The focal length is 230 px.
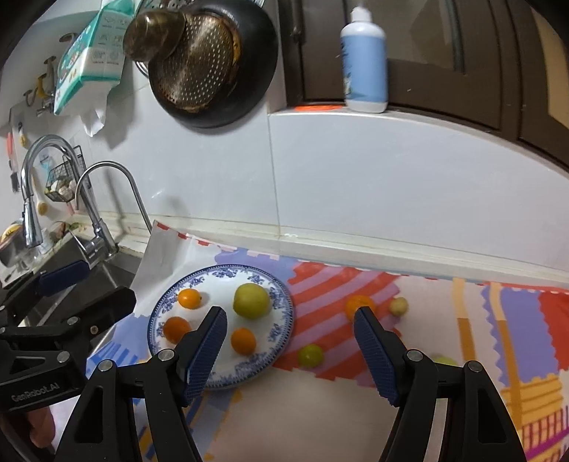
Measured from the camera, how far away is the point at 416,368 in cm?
5.9

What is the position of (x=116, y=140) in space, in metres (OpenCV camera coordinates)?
(-0.406, -0.228, 0.410)

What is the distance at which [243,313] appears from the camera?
28.6 centimetres

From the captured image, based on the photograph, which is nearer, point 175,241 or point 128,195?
point 175,241

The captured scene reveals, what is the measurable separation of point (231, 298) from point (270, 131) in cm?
25.7

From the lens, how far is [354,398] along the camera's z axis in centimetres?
19.4

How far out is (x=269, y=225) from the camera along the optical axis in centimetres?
40.1

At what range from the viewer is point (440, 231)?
0.961ft

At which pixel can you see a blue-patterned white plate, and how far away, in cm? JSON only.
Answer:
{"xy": [283, 307], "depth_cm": 30.6}

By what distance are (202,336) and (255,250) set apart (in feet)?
1.105

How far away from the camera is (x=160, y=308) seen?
31.2 centimetres

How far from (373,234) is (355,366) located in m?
0.201

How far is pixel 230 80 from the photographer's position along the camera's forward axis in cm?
23.8

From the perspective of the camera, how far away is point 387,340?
0.078 m

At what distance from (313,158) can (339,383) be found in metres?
0.293

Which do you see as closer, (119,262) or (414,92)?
(414,92)

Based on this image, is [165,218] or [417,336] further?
[165,218]

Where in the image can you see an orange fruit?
(355, 303)

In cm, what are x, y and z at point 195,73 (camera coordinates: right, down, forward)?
(-12.1, -21.7, 23.9)
